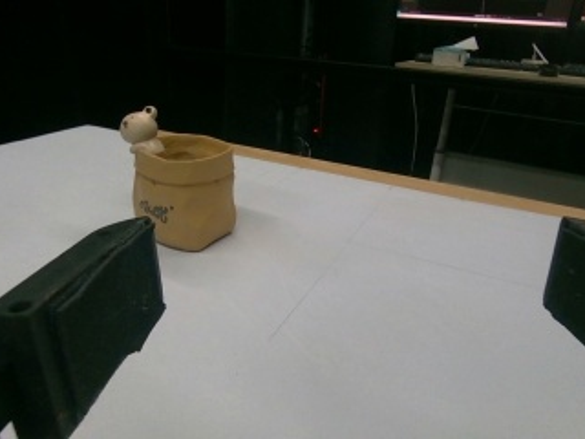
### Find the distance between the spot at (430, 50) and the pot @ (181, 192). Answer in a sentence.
The spot at (430, 50) and the pot @ (181, 192) are 1.54 meters apart.

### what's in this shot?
A tan sack-shaped pot with a small pale animal figure on its rim sits on a white tabletop between two dark gripper fingers, with a dim room and a desk behind.

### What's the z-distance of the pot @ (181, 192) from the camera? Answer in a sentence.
Along the camera's viewing axis, the pot @ (181, 192) is 0.30 meters out.

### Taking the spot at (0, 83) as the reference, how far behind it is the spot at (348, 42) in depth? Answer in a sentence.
The depth gap between the spot at (0, 83) and the farther spot at (348, 42) is 0.54 meters.

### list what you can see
pot with animal figure, white tabletop, gripper fingers, tissue box, part of a screen

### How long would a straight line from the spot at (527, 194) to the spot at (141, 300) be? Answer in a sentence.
The distance separating the spot at (527, 194) and the spot at (141, 300) is roughly 1.81 meters.

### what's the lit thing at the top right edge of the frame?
bottom of a screen

